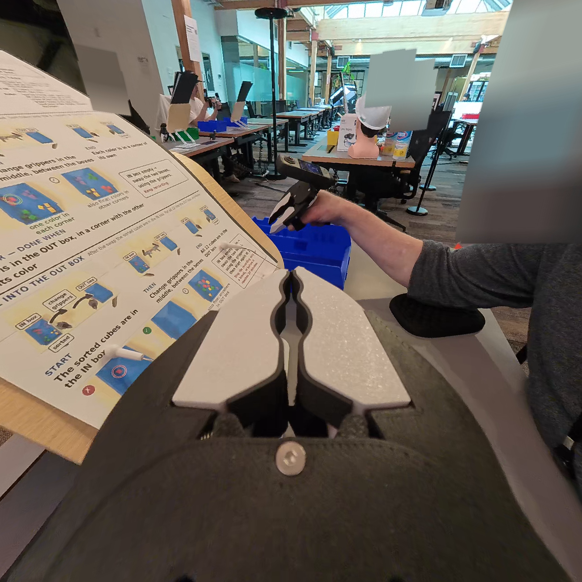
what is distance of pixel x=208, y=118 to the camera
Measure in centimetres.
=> It's roughly 323.3 centimetres from the lens.
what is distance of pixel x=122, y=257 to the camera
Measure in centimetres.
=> It's roughly 22.2 centimetres from the lens.
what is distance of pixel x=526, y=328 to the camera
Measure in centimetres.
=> It's roughly 153.8 centimetres from the lens.
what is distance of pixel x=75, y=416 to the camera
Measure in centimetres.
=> It's roughly 15.7 centimetres from the lens.
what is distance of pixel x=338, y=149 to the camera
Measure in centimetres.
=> It's roughly 188.4 centimetres from the lens.
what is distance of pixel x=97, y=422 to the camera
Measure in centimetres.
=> It's roughly 16.3 centimetres from the lens.
